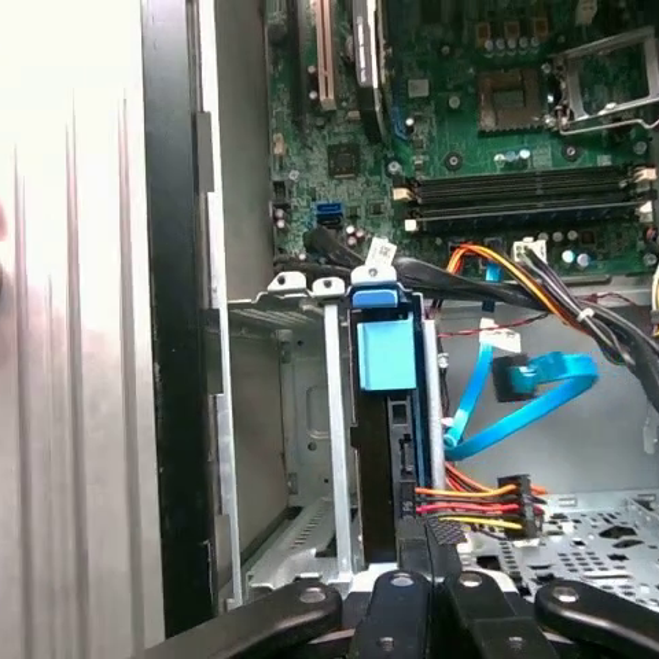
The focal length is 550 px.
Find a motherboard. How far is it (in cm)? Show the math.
Location: (423, 136)
Edges: (271, 140), (650, 140)
Apparent size = 650 − 271 = 379 px
Physical size ≈ 24.4 cm
Distance = focal length × physical size / apparent size = 550 × 24.4 / 379 = 35.4 cm
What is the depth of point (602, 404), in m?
0.357
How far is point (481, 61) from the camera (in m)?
0.353
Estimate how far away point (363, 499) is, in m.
0.211
